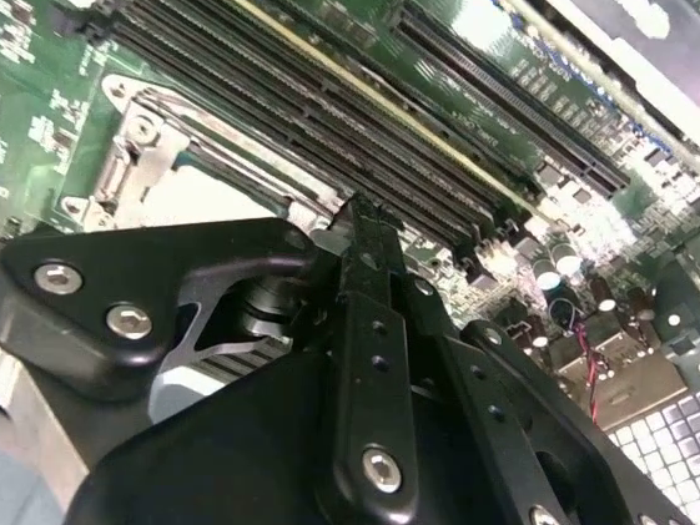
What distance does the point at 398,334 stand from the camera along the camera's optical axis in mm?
93

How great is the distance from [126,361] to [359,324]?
4.0 cm

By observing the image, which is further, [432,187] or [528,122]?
[432,187]

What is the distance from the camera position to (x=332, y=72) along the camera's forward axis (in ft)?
0.474

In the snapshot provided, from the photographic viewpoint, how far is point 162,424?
2.51 inches

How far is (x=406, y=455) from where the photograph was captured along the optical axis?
0.067 meters

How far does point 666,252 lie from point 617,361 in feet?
0.150

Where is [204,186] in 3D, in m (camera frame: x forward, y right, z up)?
(0.165, -0.049, 0.026)

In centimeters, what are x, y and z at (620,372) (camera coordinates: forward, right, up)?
(19.8, 10.6, -4.3)

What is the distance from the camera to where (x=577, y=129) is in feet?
0.503

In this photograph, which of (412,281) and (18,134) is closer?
(412,281)

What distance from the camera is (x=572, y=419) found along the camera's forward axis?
98 mm

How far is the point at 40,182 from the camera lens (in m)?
0.178

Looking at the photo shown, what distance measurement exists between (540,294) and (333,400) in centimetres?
14.6

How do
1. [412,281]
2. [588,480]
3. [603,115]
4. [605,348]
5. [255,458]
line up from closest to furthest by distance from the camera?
1. [255,458]
2. [588,480]
3. [412,281]
4. [603,115]
5. [605,348]

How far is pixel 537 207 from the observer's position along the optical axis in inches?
6.01

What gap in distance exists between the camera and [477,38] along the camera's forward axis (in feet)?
0.453

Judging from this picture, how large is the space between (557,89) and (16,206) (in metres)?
0.196

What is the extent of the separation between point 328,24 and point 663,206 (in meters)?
0.126

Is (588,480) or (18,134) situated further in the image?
(18,134)

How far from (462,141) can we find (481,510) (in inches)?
4.57

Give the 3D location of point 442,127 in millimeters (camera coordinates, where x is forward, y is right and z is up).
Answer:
(155, 29, 42)

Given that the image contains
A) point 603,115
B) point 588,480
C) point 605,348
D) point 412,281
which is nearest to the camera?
point 588,480
